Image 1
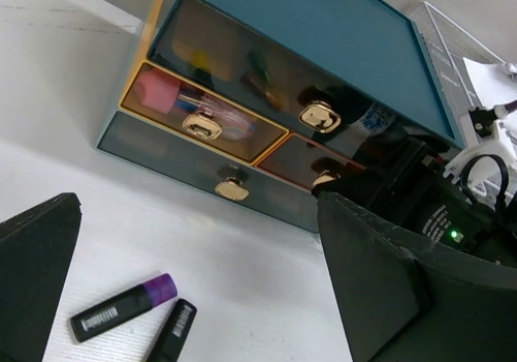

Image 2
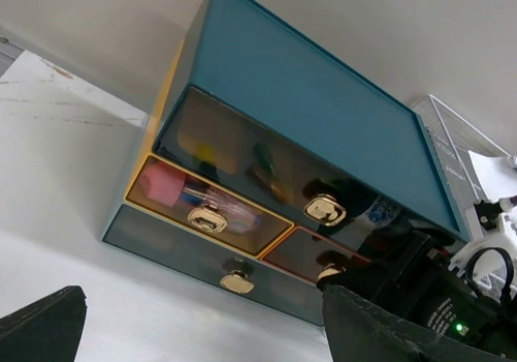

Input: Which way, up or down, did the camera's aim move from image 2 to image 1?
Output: down
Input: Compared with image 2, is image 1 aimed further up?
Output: no
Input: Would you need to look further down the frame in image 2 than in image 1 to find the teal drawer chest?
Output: yes
